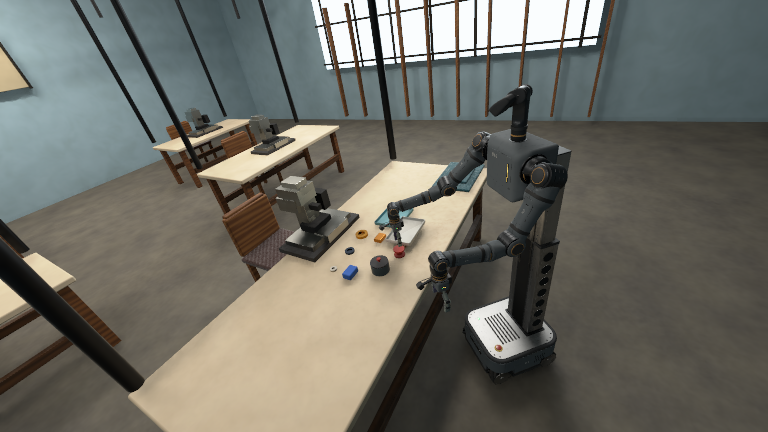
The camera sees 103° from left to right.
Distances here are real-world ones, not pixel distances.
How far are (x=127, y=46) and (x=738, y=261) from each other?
9.770 metres

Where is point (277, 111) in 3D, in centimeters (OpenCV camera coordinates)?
(-304.9, -299.1, 879.6)

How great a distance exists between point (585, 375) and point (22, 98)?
28.376ft

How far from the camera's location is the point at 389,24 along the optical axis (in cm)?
589.8

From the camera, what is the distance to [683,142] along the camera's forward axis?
416.6 centimetres

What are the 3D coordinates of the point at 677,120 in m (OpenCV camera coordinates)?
(4.540, -1.477, 4.754)

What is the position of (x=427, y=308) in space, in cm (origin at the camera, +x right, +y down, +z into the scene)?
(35.0, 74.4, 247.2)

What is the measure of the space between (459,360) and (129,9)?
8.786 metres

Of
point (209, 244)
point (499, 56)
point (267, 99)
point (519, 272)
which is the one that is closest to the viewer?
point (519, 272)

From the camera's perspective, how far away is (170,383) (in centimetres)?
140.1

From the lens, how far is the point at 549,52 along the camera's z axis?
506.5 centimetres

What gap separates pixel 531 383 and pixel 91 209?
22.631 ft

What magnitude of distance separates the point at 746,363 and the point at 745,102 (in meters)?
4.578

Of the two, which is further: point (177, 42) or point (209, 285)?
point (177, 42)

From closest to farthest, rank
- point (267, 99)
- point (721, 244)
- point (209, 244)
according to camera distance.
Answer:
point (721, 244)
point (209, 244)
point (267, 99)

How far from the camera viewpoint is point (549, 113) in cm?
553.8

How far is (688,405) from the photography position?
5.484 feet

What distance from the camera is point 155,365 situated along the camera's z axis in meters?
2.397

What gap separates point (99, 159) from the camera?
20.444ft

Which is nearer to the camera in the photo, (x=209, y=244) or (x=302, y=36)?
(x=209, y=244)

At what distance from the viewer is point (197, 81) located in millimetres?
7614

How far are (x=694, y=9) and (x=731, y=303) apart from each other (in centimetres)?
423.5

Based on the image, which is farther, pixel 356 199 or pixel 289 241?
pixel 356 199
